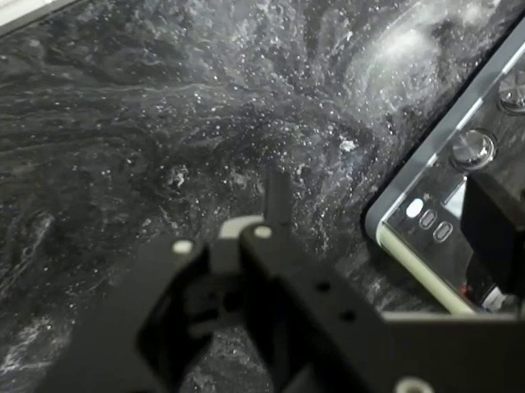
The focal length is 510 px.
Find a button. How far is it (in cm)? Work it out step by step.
Position in the image: (472, 143)
Opposite edges: (452, 150), (494, 150)
Size in pixels = 494 - 452 = 42 px
Actual size ≈ 3.1 cm
Distance from the camera = focal length · actual size / size in pixels = 510 · 3.1 / 42 = 37.6 cm
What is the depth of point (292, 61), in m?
0.357
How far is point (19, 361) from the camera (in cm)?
37.2
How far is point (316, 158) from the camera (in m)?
0.403
